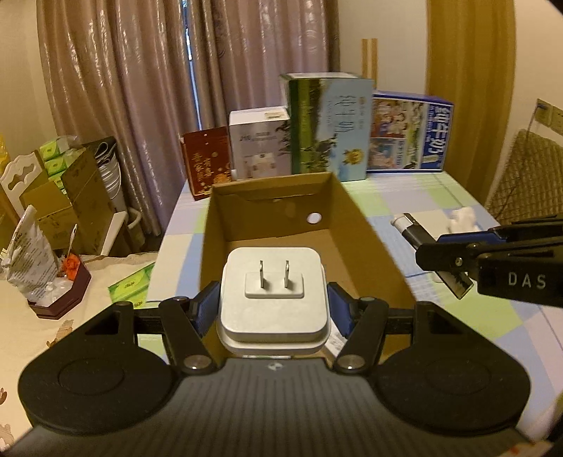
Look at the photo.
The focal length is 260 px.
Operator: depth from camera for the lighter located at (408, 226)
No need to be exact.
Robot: 179 millimetres
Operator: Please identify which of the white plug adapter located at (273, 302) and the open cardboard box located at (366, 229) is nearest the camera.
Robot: The white plug adapter
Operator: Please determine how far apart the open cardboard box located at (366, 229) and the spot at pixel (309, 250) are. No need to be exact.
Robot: 212 millimetres
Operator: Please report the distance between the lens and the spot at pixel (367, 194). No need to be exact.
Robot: 620 millimetres
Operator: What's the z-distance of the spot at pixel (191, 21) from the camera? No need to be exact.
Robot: 1025 millimetres
